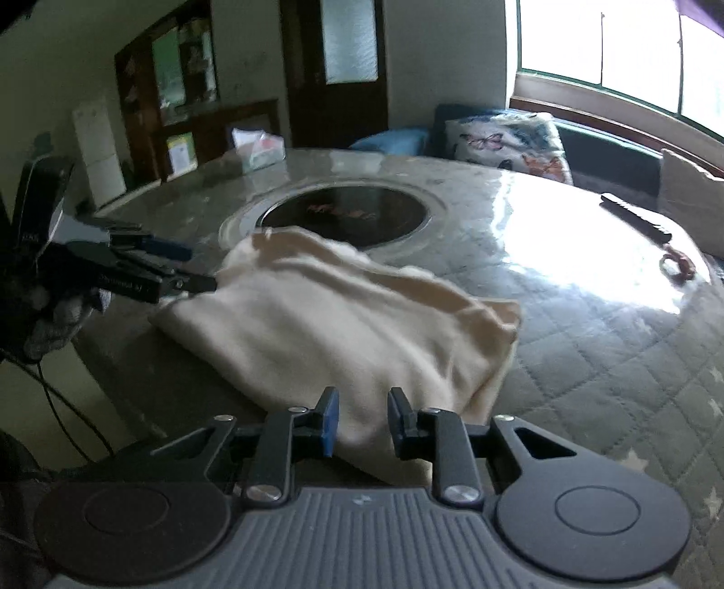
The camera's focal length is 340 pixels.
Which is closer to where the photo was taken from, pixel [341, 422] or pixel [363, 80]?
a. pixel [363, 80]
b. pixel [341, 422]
b
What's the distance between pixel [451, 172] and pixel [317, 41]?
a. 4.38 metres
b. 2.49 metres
b
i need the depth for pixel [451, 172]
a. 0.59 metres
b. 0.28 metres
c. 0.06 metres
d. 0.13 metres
a
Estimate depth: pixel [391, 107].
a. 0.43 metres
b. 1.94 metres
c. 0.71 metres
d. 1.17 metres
b
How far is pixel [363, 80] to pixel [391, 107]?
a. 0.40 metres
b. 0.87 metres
a
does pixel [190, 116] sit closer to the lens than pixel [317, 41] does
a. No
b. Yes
a
